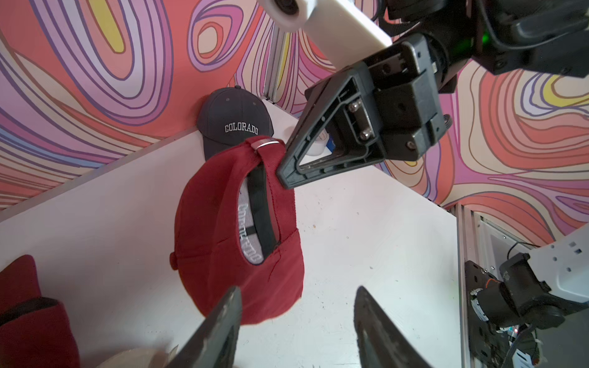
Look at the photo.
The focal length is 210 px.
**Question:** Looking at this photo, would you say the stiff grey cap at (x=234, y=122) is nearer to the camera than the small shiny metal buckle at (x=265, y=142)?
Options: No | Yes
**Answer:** No

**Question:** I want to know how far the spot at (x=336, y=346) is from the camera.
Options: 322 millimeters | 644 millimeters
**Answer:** 322 millimeters

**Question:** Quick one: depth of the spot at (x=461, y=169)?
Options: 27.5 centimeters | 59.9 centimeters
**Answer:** 59.9 centimeters

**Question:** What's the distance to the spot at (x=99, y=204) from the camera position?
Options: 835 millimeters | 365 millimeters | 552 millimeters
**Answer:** 365 millimeters

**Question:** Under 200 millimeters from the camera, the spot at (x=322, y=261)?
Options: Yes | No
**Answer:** No

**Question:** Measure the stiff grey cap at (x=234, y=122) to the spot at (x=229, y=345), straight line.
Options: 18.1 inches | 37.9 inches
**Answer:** 18.1 inches

